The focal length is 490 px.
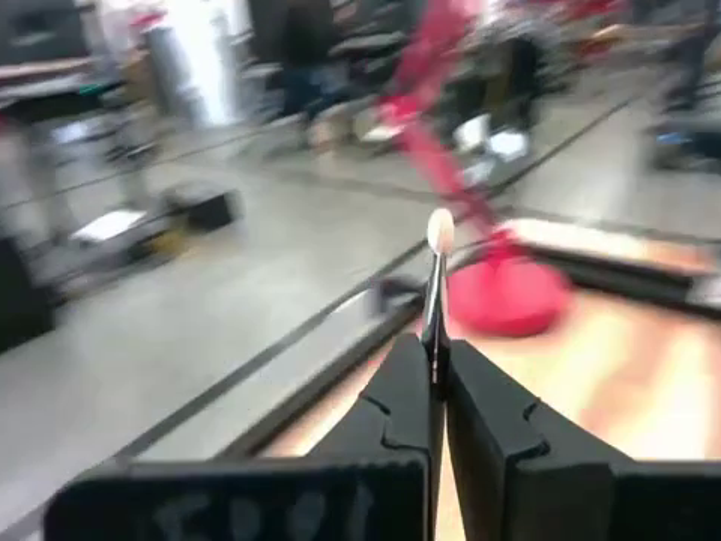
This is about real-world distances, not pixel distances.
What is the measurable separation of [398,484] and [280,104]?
4.826 metres

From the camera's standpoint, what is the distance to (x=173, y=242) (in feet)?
10.251

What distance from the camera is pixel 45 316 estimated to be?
2.269 meters

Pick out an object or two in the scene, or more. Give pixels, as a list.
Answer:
- brush (436, 286)

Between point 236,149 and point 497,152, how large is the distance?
118.18 inches

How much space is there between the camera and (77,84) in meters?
2.748

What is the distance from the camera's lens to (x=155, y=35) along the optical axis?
495.5 cm

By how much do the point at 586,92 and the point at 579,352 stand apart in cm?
486.9

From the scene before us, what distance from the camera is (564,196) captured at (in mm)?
2907

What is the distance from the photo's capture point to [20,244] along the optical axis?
2.128 meters

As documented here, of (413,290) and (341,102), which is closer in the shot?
(413,290)

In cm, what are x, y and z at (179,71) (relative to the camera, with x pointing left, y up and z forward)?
(185.4, 205.0, 515.0)

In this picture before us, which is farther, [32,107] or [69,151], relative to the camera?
[69,151]

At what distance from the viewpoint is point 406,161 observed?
4.104m

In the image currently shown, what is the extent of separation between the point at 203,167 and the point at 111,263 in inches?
73.95

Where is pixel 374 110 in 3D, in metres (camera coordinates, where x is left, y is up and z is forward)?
(-0.137, 1.455, 4.440)

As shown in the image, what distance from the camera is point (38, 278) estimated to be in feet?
7.246

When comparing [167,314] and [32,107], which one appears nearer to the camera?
[167,314]
